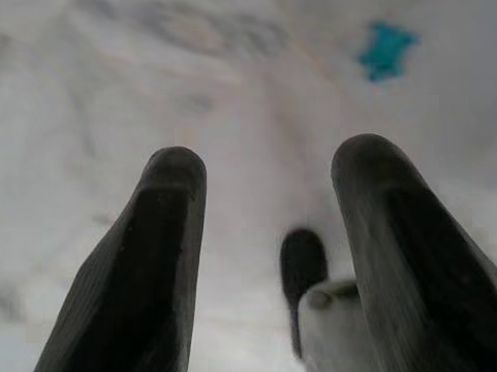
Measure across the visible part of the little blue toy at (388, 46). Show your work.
True size ~ 8.9 cm
Edge pixels: (375, 81), (397, 26)
Size in pixels = sqrt((397 - 375)**2 + (81 - 26)**2) = 59 px
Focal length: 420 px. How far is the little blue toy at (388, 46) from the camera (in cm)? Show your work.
Depth = focal length * true size / size in pixels = 420 * 8.9 / 59 = 63.4 cm
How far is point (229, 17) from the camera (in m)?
0.673
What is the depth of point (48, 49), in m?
0.759
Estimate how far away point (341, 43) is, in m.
0.638
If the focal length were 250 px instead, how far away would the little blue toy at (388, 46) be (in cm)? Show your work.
Depth = focal length * true size / size in pixels = 250 * 8.9 / 59 = 37.7 cm
